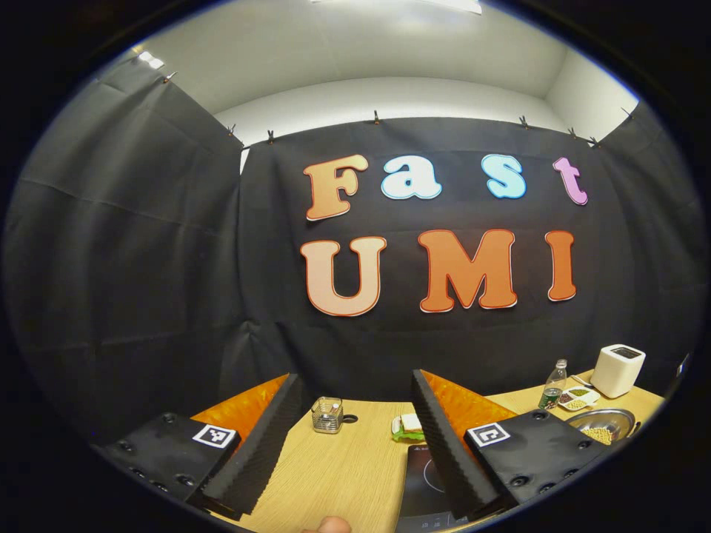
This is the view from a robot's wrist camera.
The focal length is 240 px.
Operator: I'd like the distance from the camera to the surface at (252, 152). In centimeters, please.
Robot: approximately 103.9 cm
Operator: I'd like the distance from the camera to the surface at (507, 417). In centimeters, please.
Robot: approximately 6.9 cm
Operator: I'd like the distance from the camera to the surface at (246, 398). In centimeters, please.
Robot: approximately 9.7 cm
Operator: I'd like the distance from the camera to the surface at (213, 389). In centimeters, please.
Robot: approximately 60.1 cm
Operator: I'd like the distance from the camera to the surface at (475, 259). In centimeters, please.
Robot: approximately 73.6 cm
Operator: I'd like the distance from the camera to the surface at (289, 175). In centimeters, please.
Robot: approximately 99.7 cm
